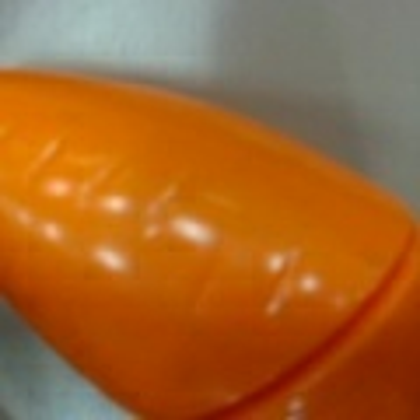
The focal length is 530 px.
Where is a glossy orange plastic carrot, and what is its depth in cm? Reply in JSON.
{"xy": [194, 264], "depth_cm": 4.3}
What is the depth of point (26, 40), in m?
0.07
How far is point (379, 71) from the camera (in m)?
0.07
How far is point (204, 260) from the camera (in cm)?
4.3
